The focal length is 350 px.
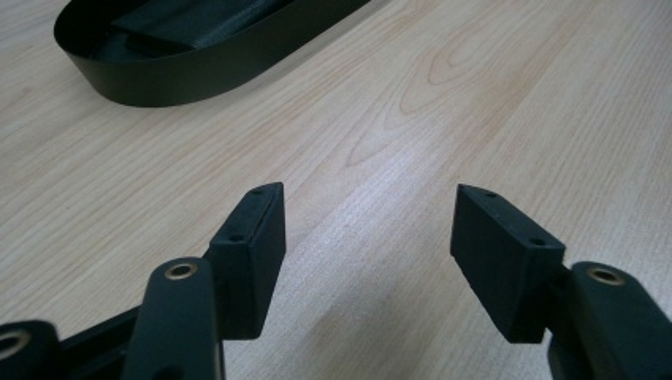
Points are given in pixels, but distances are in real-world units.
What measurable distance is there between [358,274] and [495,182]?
74 millimetres

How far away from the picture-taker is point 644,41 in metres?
0.201

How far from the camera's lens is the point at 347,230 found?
14.5 centimetres

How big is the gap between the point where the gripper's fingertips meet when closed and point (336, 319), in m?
0.041

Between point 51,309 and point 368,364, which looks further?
point 51,309

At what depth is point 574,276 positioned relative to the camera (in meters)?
0.064

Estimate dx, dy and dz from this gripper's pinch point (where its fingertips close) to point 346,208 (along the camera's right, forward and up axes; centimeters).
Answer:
(-0.5, 3.9, 0.0)

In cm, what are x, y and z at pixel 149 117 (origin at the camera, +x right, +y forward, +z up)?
(-11.1, 20.3, 4.3)

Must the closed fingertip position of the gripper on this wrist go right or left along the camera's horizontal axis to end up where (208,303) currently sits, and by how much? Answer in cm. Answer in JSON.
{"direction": "left", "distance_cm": 3.1}

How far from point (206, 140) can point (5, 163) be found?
0.374ft

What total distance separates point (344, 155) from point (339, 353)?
91mm

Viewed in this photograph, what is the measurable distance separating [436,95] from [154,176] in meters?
0.156

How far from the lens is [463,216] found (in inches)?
3.68

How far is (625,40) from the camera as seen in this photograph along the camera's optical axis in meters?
0.204

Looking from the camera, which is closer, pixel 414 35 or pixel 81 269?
pixel 81 269

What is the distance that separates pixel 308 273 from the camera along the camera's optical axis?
0.135 metres

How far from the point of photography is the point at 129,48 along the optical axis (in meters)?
0.245

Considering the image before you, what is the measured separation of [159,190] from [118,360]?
12.2 centimetres

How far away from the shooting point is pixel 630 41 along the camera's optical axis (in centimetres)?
20.3

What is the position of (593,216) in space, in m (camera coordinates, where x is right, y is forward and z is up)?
(0.104, 0.138, -0.010)

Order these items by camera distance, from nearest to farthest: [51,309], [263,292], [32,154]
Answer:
[263,292], [51,309], [32,154]

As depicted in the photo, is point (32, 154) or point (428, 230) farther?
point (32, 154)

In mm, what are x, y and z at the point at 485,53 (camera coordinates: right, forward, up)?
(92, 210, 84)

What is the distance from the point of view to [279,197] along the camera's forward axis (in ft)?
0.314

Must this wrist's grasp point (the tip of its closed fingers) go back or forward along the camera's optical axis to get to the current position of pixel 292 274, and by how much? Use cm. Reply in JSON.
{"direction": "forward", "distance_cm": 2.2}

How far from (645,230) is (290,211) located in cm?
14.2

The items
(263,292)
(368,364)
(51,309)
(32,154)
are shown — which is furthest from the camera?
(32,154)
